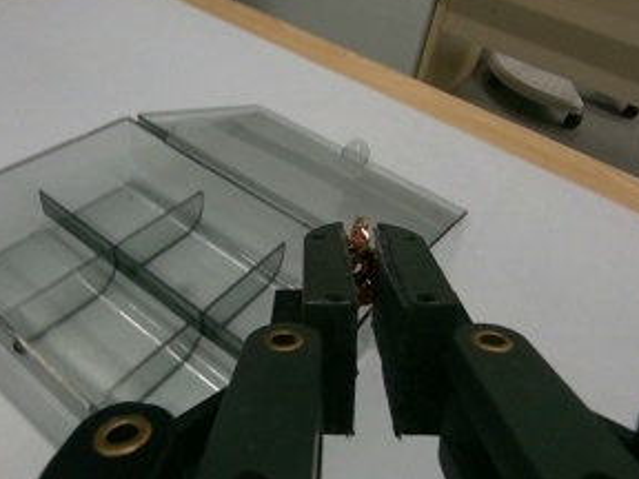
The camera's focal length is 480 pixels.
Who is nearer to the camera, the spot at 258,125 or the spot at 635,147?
the spot at 258,125
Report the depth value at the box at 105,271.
233 mm
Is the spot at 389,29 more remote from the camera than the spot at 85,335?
yes
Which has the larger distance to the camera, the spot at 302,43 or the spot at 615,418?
the spot at 302,43
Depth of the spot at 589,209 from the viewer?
349 mm
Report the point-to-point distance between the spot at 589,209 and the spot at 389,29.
1196 mm
